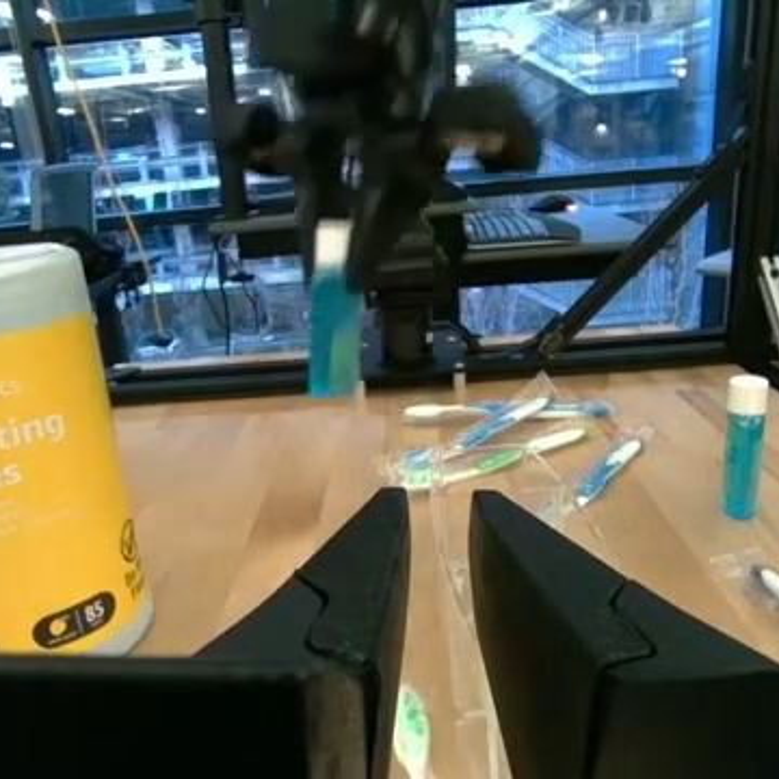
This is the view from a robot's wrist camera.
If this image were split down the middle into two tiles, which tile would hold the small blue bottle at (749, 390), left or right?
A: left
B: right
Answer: B
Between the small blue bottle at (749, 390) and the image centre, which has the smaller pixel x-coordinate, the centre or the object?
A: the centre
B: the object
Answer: A
